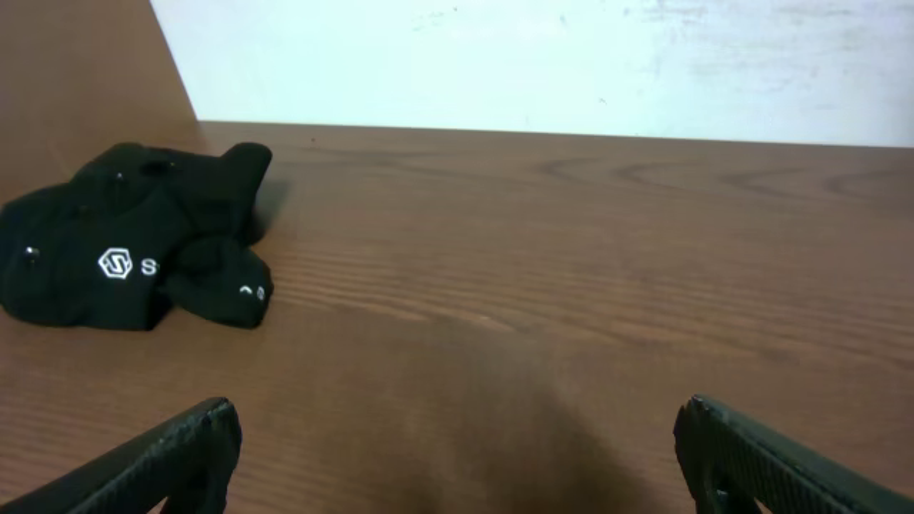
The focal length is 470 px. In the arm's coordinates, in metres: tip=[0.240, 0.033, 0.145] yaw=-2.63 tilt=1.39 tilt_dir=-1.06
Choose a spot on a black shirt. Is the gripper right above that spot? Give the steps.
Black shirt: at (136, 243)
Spot straight below the gripper: below the picture
Offset right in the picture ~ -0.244 m
Offset up in the picture ~ 0.225 m
Picture right, in the arm's axes = (cos(yaw), sin(yaw)) = (cos(-2.63), sin(-2.63)) = (-0.872, -0.490)
Picture up, in the arm's axes = (-sin(yaw), cos(yaw)) = (0.490, -0.872)
Move = offset right * picture right + offset up * picture up = -0.244 * (-0.872, -0.490) + 0.225 * (0.490, -0.872) = (0.323, -0.077) m
Goal = tip + move = (0.240, 0.033) + (0.323, -0.077) = (0.563, -0.044) m
Length of the move = sqrt(0.323**2 + (-0.077)**2) = 0.332 m
Lined up (within 0.02 m)? 0.332 >= 0.02, so no
